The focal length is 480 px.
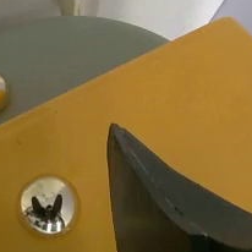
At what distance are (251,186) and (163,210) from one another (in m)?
0.112

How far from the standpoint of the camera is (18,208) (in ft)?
0.563

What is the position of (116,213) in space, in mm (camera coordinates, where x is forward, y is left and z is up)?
(134, 3, -24)

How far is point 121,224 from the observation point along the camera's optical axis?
0.410 feet

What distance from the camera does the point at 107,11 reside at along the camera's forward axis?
0.351 metres

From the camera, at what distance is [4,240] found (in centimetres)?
16.8

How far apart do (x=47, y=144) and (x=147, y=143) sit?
0.127ft

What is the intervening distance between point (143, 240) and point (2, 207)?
87 millimetres

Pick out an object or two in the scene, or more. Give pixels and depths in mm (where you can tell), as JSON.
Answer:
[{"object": "chrome knob", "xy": [48, 204], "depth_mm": 173}, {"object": "grey-green panel", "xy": [60, 57]}]

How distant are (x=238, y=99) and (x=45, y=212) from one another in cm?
8.9

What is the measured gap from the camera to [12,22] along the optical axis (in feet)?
0.983

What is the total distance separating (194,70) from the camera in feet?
0.670

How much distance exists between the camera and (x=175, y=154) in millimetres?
190

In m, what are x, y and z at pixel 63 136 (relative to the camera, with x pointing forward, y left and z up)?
(0.186, 0.025, -0.004)

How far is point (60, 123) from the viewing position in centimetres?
18.9
